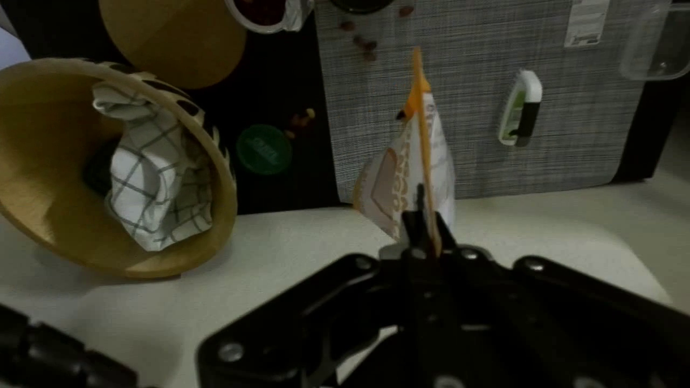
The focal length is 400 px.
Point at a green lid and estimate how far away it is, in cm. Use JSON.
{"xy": [264, 150], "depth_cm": 61.6}
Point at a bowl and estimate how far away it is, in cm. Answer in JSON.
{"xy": [49, 177], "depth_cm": 53.6}
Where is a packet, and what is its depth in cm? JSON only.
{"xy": [397, 180], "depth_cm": 18.1}
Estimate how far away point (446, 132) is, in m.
0.598
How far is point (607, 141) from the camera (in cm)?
60.2
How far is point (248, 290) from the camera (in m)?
0.556
